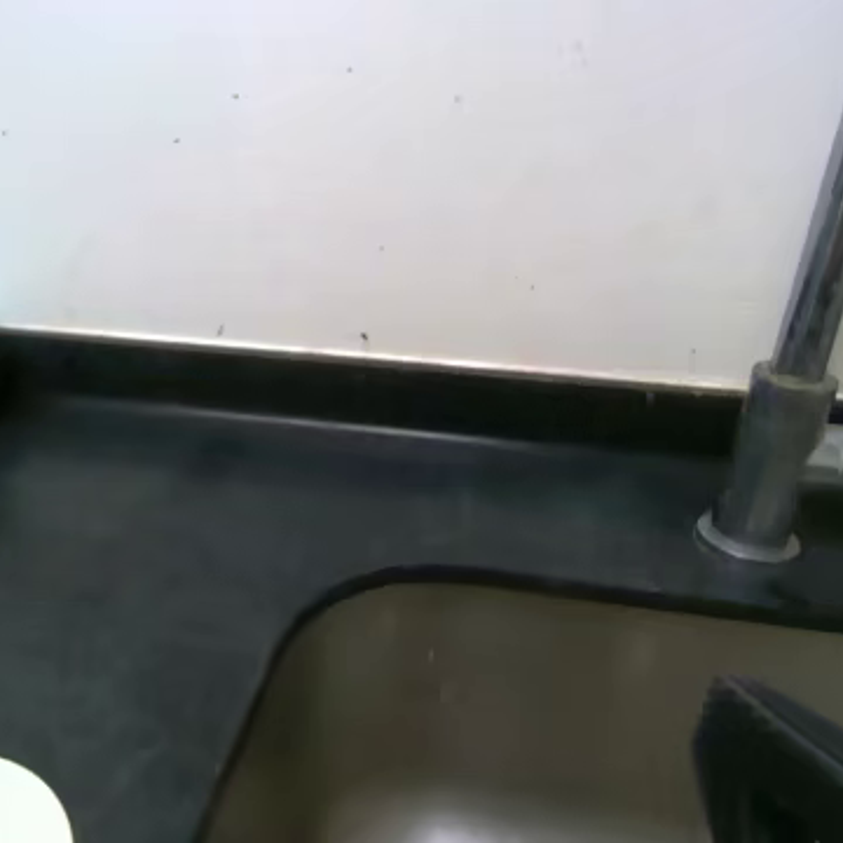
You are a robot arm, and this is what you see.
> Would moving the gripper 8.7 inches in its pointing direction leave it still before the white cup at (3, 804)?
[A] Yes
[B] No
B
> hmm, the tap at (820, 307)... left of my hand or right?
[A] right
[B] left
A
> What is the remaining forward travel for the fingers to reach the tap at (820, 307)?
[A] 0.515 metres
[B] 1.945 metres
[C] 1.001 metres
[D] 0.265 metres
D
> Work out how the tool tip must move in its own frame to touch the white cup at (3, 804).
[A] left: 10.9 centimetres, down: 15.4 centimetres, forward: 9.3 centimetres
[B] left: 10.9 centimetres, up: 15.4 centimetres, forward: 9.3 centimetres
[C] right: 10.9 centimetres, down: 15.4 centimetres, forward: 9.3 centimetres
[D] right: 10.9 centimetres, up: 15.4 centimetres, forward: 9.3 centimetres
A
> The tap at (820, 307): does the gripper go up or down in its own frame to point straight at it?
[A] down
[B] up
A
